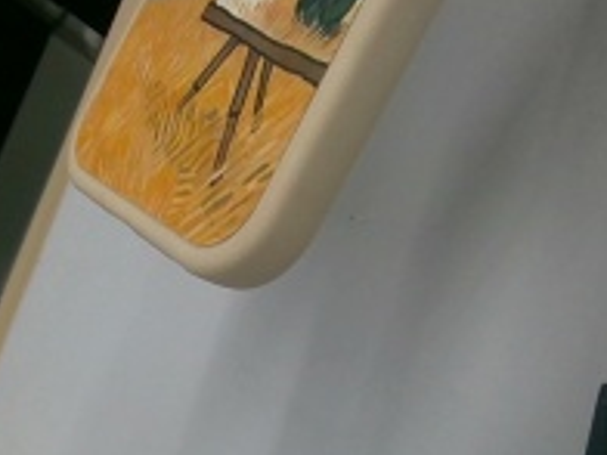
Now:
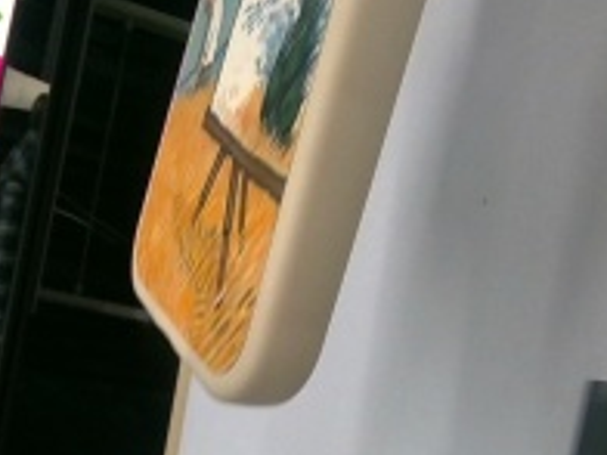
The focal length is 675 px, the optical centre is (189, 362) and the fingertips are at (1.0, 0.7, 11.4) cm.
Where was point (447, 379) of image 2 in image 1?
[293, 363]
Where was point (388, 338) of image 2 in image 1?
[237, 320]
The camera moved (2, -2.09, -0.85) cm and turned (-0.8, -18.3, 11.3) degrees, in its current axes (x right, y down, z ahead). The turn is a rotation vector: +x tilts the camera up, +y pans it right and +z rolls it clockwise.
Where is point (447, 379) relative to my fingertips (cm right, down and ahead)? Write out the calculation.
Match in image 1: (293, 363)
Lens distortion: small
Without the rotation = (293, 363) rotated by (0.8, 18.3, -11.3) degrees = (529, 308)
Shift in x = 529 - 447 = 82 px
Pixels from centre = 529 - 189 = 340 px
Depth = (focal length * move right - pixels from centre * move ahead) / shift = (675 * 2 - 340 * (-0.85)) / 82 = (1350 - (-289)) / 82 = 1639 / 82 = 20.0 cm
Right of the camera = (x - centre x) * depth / focal length = (447 - 189) * 20.0 / 675 = 7.6 cm
Down from the camera = (y - centre y) * depth / focal length = (379 - 362) * 20.0 / 675 = 0.5 cm
From the fingertips = (right, down, depth) - fingertips = (7.6, 0.5, 20.0) - (1.0, 0.7, 11.4) = (6.6, -0.2, 8.6) cm
Between the fingers? no
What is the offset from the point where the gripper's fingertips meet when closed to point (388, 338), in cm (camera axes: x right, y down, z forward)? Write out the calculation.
Match in image 1: (237, 320)
Lens distortion: small
Without the rotation = (237, 320) rotated by (0.8, 18.3, -11.3) degrees = (454, 275)
Shift in x = 454 - 388 = 66 px
Pixels from centre = 454 - 189 = 265 px
Depth = (focal length * move right - pixels from centre * move ahead) / shift = (675 * 2 - 265 * (-0.85)) / 66 = (1350 - (-225.25)) / 66 = 1575.25 / 66 = 23.9 cm
Right of the camera = (x - centre x) * depth / focal length = (388 - 189) * 23.9 / 675 = 7.0 cm
Down from the camera = (y - centre y) * depth / focal length = (338 - 362) * 23.9 / 675 = -0.8 cm
From the fingertips = (right, down, depth) - fingertips = (7.0, -0.8, 23.9) - (1.0, 0.7, 11.4) = (6.0, -1.5, 12.5) cm
Between the fingers? no
